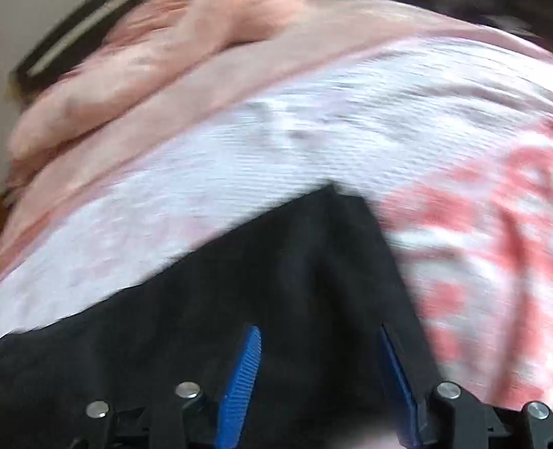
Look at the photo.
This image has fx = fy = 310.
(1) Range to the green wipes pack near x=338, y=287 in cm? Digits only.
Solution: can't see any green wipes pack
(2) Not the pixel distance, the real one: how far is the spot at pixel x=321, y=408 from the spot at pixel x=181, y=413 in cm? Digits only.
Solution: 13.5
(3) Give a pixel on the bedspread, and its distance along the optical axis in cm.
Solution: x=544, y=237, 19.0 cm
